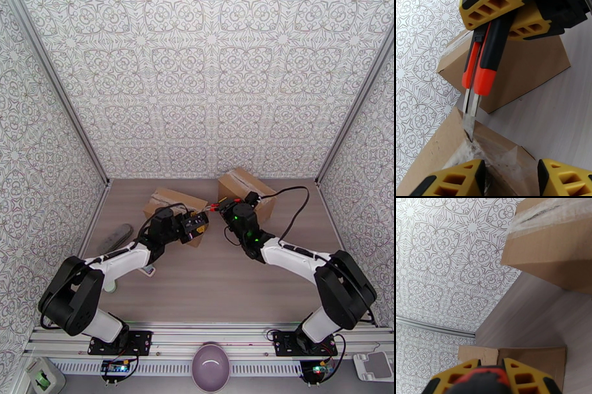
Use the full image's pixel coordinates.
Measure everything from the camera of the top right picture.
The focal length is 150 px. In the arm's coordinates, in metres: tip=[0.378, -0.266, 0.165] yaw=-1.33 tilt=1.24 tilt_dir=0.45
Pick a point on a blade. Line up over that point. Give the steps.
Blade: at (471, 118)
Going straight down, the gripper lands at: (562, 179)
Offset right in the image ≈ -0.035 m
Offset up in the image ≈ 0.043 m
Image right, in the arm's axes = (cos(yaw), sin(yaw)) = (cos(-1.33), sin(-1.33)) = (0.238, -0.971)
Image up, in the arm's axes = (-sin(yaw), cos(yaw)) = (0.971, 0.238)
Move = offset right · image right + offset up · image up = -0.035 · (0.238, -0.971) + 0.043 · (0.971, 0.238) = (0.033, 0.044) m
New position = tip + move = (0.378, -0.266) + (0.033, 0.044) = (0.411, -0.222) m
Length of the move = √(0.033² + 0.044²) = 0.055 m
Lined up before moving (within 0.02 m)? 0.055 ≥ 0.02, so no
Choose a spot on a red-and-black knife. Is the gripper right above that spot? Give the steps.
Red-and-black knife: at (482, 69)
Going straight down, the gripper lands at: (562, 179)
Offset right in the image ≈ 0.000 m
Offset up in the image ≈ 0.057 m
Image right, in the arm's axes = (cos(yaw), sin(yaw)) = (cos(-1.33), sin(-1.33)) = (0.238, -0.971)
Image up, in the arm's axes = (-sin(yaw), cos(yaw)) = (0.971, 0.238)
Move = offset right · image right + offset up · image up = 0.000 · (0.238, -0.971) + 0.057 · (0.971, 0.238) = (0.055, 0.014) m
New position = tip + move = (0.378, -0.266) + (0.055, 0.014) = (0.433, -0.252) m
Length of the move = √(0.055² + 0.014²) = 0.057 m
Lined up (within 0.02 m)? 0.057 ≥ 0.02, so no
